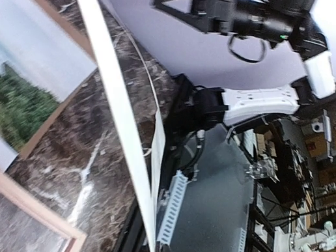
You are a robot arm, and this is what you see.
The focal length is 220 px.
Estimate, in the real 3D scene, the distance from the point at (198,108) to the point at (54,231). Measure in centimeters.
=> 38.4
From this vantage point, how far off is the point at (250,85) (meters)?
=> 0.729
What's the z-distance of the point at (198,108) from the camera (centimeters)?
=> 50.7
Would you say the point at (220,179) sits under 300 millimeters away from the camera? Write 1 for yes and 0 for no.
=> 0
